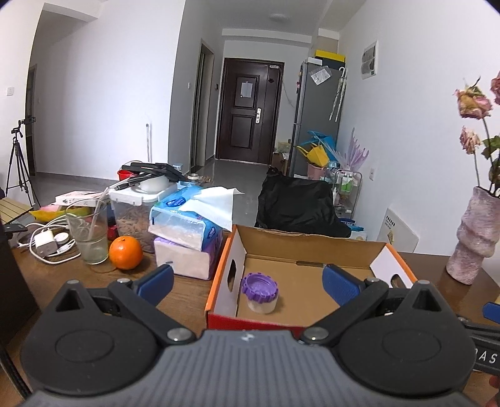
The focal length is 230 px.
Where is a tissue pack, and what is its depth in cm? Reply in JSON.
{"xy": [187, 224], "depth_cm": 35.6}
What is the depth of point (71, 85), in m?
2.247
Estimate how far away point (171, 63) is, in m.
2.167
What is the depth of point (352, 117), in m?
2.252
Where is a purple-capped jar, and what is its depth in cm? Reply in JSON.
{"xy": [261, 293], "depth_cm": 32.2}
